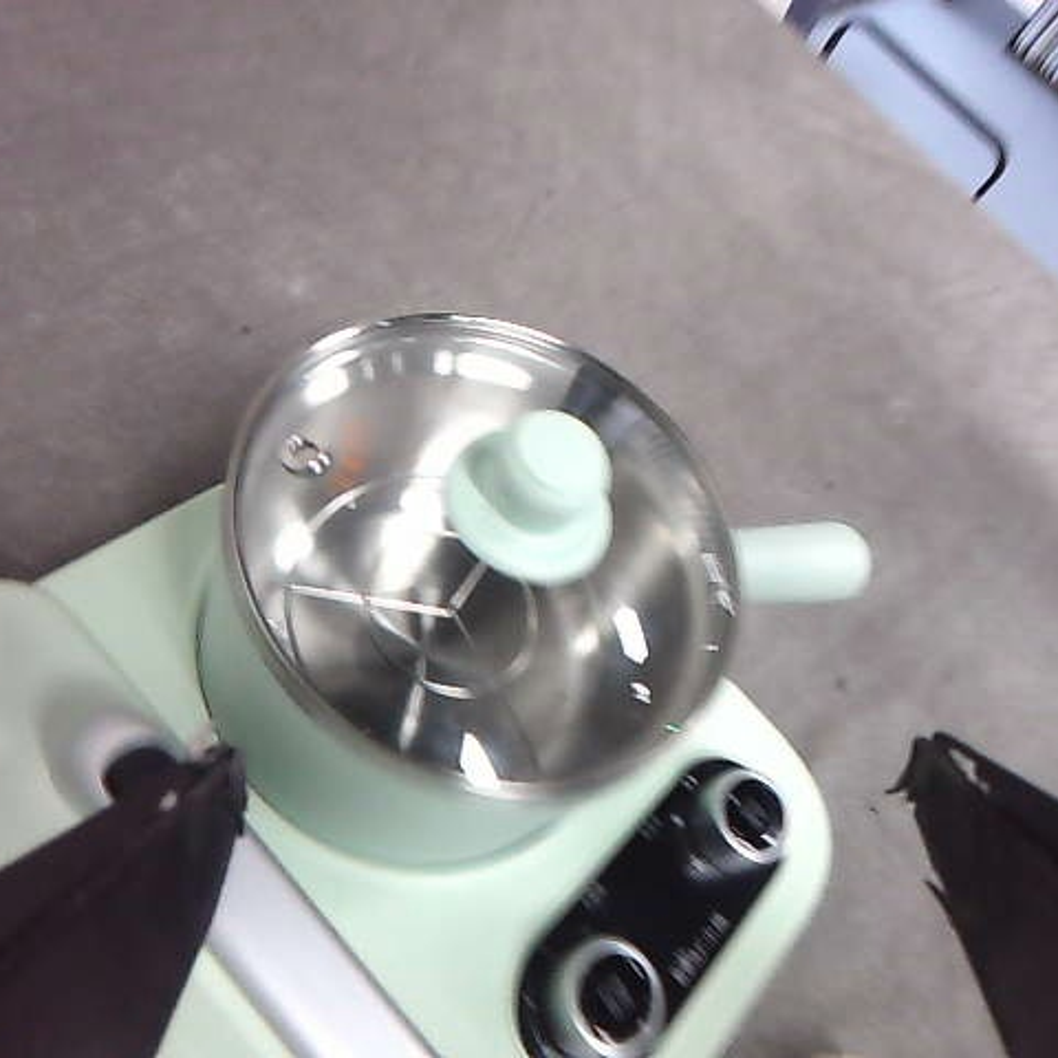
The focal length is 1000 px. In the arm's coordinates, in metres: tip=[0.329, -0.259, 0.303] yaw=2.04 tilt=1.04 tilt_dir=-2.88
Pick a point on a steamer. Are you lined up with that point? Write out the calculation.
Steamer: pixel (303, 752)
Spot straight below the gripper: (373, 1016)
Offset right in the image ~ -0.026 m
Offset up in the image ~ 0.064 m
Image right, in the arm's axes = (cos(yaw), sin(yaw)) = (cos(2.04), sin(2.04)) = (-0.452, 0.892)
Image up, in the arm's axes = (-sin(yaw), cos(yaw)) = (-0.892, -0.452)
Move = offset right * image right + offset up * image up = -0.026 * (-0.452, 0.892) + 0.064 * (-0.892, -0.452) = (-0.045, -0.052) m
Goal = tip + move = (0.329, -0.259) + (-0.045, -0.052) = (0.284, -0.311) m
Length of the move = sqrt((-0.045)**2 + (-0.052)**2) = 0.069 m
Lined up (within 0.02 m)? 0.069 >= 0.02, so no
